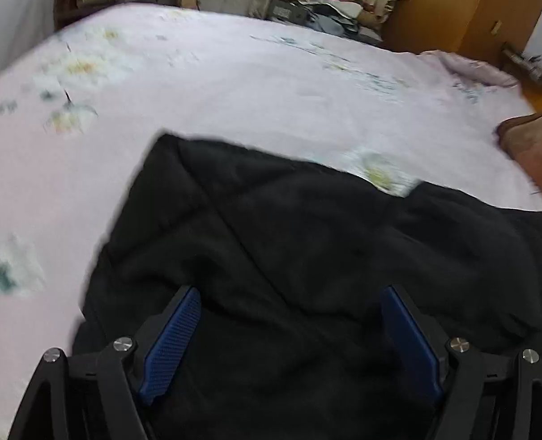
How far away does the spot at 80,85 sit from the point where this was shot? 31.2 centimetres
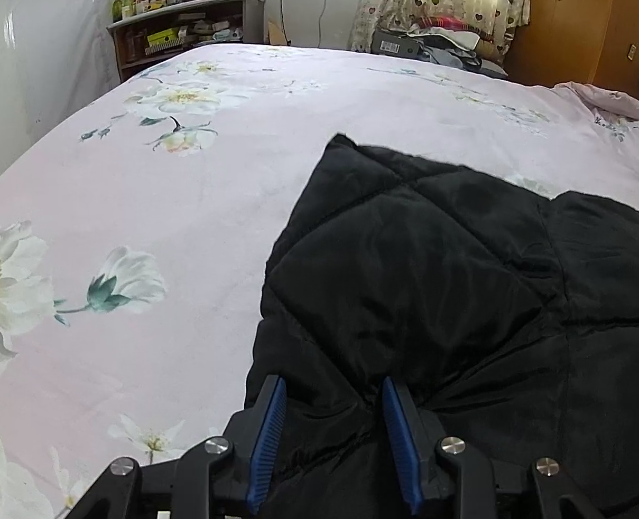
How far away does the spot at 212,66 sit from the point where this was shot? 59.3 centimetres
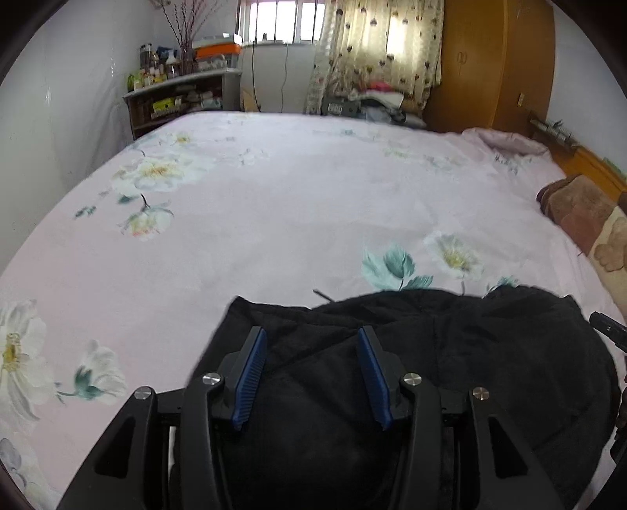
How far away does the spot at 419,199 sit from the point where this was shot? 40.1 centimetres
